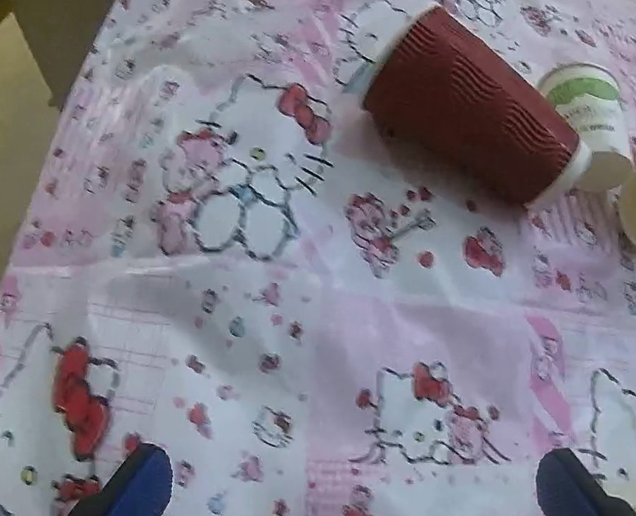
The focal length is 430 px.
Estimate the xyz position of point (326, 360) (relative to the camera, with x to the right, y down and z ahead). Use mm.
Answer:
(4, 48, 197)

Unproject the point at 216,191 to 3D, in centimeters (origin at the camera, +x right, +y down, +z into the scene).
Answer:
(-5.4, -3.6, 22.5)

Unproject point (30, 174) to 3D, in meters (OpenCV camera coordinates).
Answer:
(-0.715, -0.236, 0.896)

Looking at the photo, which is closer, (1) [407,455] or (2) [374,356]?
(1) [407,455]

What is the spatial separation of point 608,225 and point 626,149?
58mm

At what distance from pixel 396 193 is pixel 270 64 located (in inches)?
5.04

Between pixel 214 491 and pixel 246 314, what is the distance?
0.08 meters

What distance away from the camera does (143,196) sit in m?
0.23

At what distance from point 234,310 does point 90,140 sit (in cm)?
17.8

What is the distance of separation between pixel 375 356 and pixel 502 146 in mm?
136

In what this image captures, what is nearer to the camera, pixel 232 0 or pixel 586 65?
pixel 586 65

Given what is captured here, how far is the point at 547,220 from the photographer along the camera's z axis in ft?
0.84

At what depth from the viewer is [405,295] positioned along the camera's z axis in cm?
22.3

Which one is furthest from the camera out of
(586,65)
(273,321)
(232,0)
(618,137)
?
(232,0)

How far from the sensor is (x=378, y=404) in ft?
0.63

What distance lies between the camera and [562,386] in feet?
0.67

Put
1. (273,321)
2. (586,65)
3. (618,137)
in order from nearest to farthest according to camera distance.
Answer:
1. (273,321)
2. (618,137)
3. (586,65)

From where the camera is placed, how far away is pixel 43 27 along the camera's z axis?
1.976 ft

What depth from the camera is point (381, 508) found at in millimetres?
160

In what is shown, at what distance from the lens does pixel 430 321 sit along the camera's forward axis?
0.22 m

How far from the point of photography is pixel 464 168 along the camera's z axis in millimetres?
251

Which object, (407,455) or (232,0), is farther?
(232,0)

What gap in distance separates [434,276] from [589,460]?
133mm
